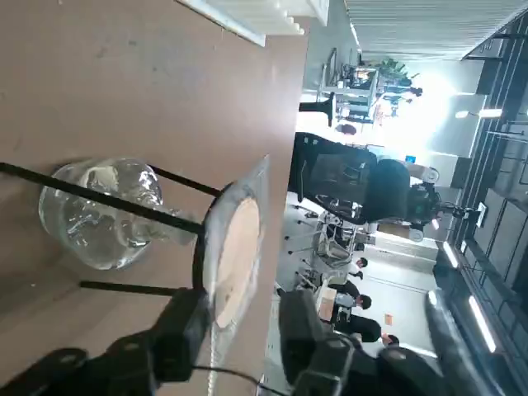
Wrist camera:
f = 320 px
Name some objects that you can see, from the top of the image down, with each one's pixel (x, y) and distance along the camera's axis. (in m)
1. black office chair: [350, 183]; 1.788 m
2. wire gauze mat: [235, 225]; 0.191 m
3. black metal tripod stand: [198, 229]; 0.169 m
4. clear glass flask: [103, 237]; 0.203 m

